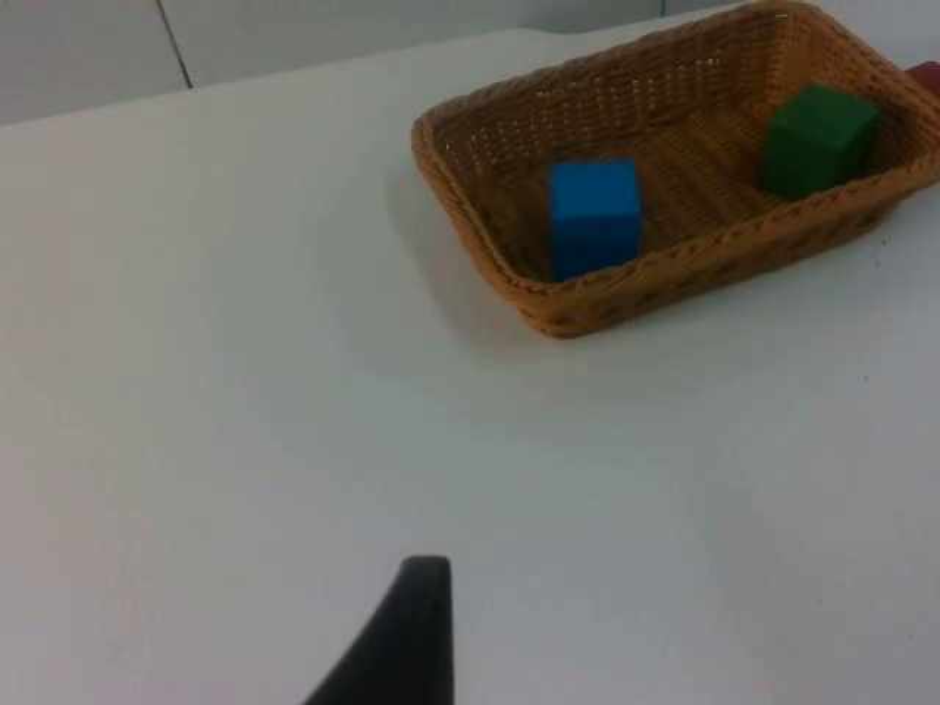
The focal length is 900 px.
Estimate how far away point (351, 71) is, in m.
0.72
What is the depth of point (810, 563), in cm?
42.4
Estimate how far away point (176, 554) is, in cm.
45.2
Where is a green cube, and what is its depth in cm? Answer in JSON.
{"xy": [820, 138], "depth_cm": 52.3}
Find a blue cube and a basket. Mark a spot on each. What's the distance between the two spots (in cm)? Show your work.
Blue cube: at (595, 215), depth: about 49.9 cm
Basket: at (586, 301), depth: about 46.5 cm
Difference across the image: about 5.1 cm
Depth difference = 49.9 - 46.5 = 3.4 cm
Total distance = sqrt(difference across the image^2 + depth difference^2) = sqrt(5.1^2 + 3.4^2) = 6.1 cm
